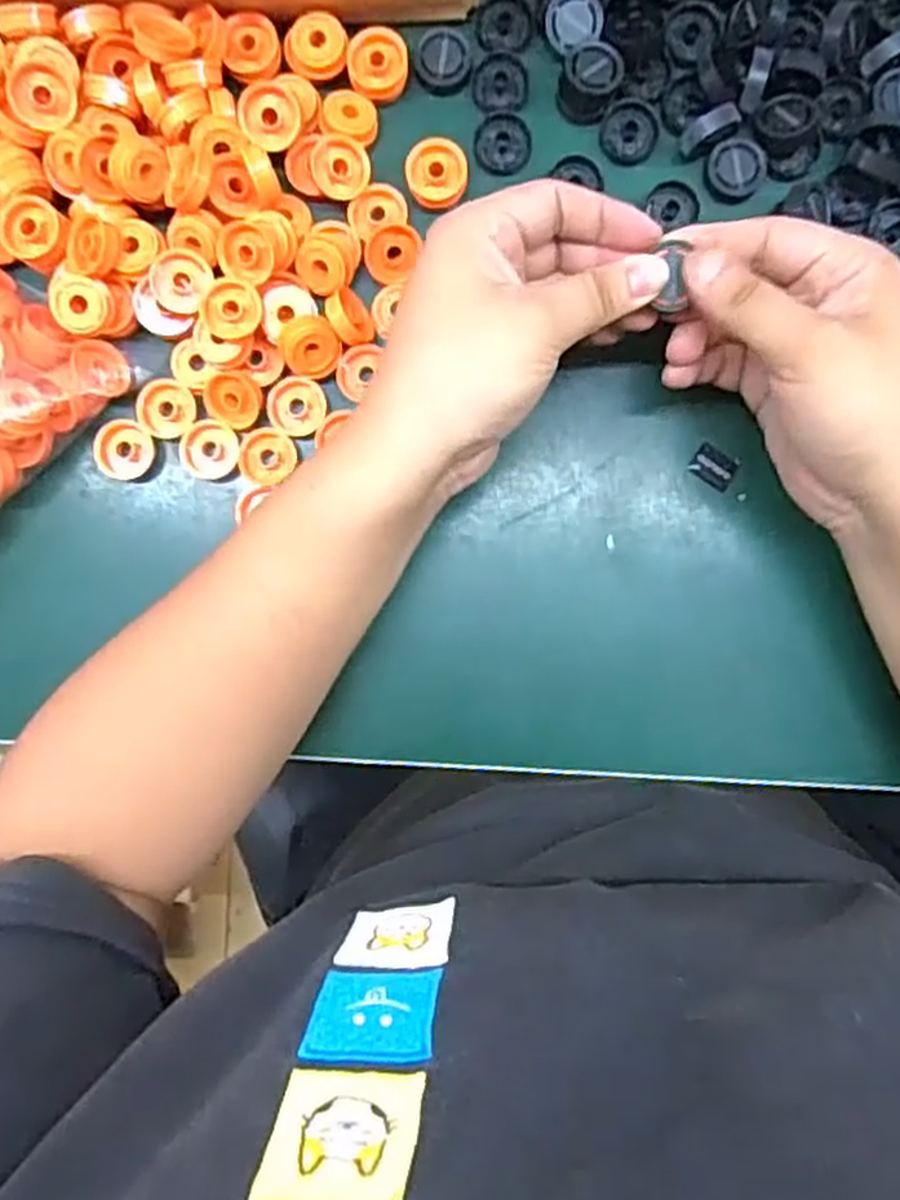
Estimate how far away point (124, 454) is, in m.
0.391
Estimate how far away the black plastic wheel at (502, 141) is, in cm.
39.2
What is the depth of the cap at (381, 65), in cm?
38.3
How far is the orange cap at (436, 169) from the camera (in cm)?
38.3
